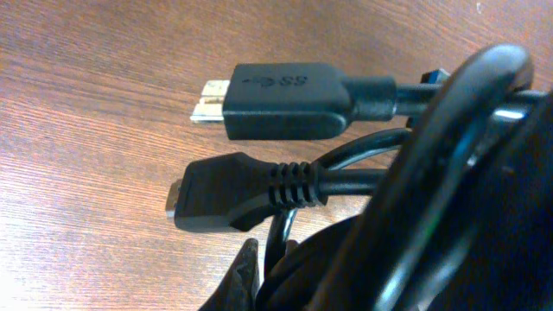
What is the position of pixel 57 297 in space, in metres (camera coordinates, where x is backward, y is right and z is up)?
(-0.231, -0.183, -0.118)

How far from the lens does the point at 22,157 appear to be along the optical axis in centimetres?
21.4

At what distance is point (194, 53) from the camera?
0.802ft

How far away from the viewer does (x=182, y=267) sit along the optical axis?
26.0cm

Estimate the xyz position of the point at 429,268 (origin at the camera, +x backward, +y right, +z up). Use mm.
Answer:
(-53, 29, -21)

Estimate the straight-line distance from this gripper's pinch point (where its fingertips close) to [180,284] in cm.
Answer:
20.8

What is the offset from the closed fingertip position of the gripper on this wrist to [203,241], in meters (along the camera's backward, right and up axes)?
(-0.168, -0.069, -0.046)

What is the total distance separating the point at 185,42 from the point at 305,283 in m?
0.23

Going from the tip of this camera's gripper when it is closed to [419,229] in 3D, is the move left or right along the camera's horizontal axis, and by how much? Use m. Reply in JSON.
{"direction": "right", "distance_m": 0.027}

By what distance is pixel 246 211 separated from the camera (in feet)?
0.29

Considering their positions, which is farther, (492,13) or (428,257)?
(492,13)

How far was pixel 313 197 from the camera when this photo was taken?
90 millimetres

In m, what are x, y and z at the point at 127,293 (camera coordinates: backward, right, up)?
(-0.248, -0.134, -0.122)

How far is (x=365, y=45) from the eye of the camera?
11.56 inches

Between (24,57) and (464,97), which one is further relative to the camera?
(24,57)

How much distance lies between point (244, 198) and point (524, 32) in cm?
46.3

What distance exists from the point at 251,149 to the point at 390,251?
0.22m

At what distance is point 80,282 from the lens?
23.6 centimetres

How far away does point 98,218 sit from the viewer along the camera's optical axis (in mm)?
235

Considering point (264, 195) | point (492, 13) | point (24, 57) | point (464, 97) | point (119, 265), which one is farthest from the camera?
point (492, 13)

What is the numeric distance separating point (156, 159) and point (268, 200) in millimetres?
186

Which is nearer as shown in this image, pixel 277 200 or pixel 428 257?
pixel 428 257

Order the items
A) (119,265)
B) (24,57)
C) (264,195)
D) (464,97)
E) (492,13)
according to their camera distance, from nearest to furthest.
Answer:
(464,97) → (264,195) → (24,57) → (119,265) → (492,13)

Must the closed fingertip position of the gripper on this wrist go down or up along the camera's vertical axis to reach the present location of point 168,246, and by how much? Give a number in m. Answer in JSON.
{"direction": "down", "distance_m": 0.049}

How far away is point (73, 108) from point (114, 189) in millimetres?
72

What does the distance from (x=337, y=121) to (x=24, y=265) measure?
0.916 ft

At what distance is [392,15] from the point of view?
0.30m
